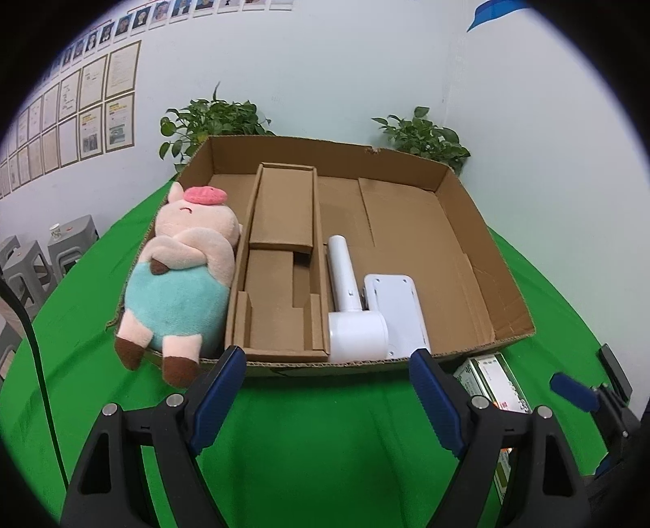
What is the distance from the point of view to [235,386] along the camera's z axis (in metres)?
0.095

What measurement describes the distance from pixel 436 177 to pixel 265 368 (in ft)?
1.499

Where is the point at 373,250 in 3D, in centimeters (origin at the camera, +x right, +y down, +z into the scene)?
(6.5, -3.9, 34.3)

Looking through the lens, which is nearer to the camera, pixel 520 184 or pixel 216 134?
pixel 520 184

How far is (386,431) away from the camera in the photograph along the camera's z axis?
0.199m

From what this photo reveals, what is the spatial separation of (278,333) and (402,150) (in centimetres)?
104.5

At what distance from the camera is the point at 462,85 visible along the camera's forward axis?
785 millimetres

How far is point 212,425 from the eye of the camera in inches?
2.72

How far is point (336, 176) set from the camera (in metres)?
0.425

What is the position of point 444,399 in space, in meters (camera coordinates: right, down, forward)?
(0.043, 0.044, 0.076)

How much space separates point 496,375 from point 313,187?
32.0 centimetres

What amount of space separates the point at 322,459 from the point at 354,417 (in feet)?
0.171

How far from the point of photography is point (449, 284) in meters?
0.336

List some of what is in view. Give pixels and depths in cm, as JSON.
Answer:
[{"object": "plush pig", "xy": [183, 280], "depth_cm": 16.8}, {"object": "folded cardboard insert", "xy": [280, 260], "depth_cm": 26.6}, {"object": "white hair dryer", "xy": [349, 301], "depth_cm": 25.0}, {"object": "shallow open cardboard box", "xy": [467, 228], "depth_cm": 37.3}]

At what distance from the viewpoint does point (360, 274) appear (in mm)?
316

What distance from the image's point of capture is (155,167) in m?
1.016

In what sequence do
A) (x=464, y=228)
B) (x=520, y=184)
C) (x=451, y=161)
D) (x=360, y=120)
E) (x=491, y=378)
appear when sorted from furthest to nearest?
(x=360, y=120)
(x=451, y=161)
(x=520, y=184)
(x=464, y=228)
(x=491, y=378)

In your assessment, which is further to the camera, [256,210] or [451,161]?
[451,161]
